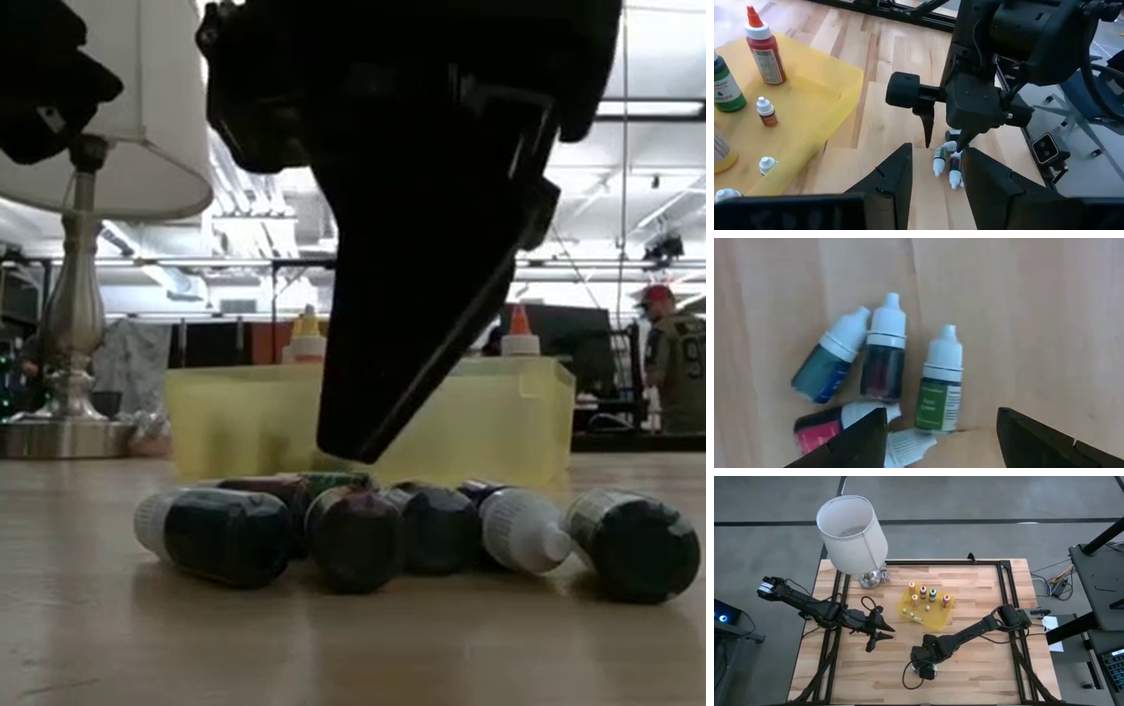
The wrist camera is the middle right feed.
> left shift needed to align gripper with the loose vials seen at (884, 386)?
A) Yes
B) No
A) Yes
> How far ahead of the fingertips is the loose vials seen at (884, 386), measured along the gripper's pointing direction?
13 mm
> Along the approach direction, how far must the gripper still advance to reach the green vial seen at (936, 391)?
9 mm
